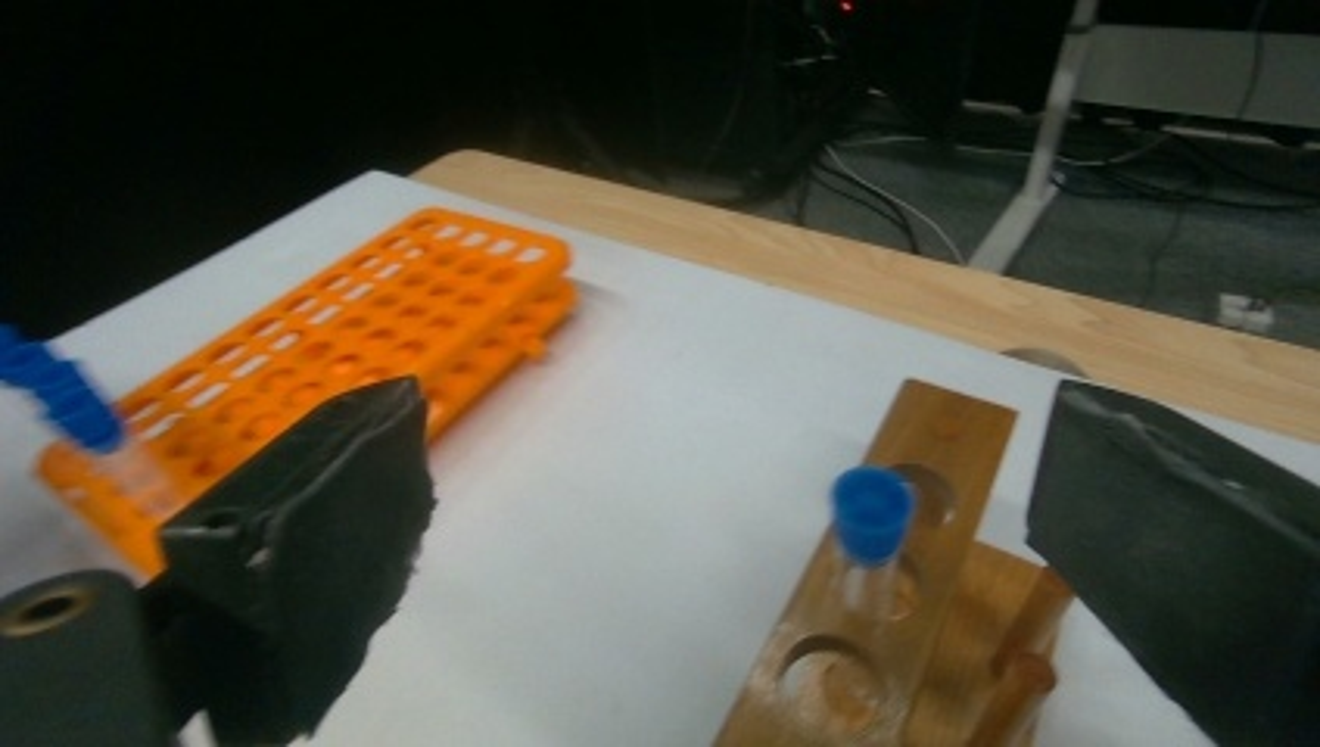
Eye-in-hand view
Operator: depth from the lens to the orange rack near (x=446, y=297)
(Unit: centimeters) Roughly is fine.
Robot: Looks like 35cm.
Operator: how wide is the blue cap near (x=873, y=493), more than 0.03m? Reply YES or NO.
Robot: NO.
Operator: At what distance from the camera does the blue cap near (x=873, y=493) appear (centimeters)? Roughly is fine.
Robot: Maybe 14cm.
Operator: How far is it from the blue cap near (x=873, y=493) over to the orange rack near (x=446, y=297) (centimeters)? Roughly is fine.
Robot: Around 27cm, point to point.
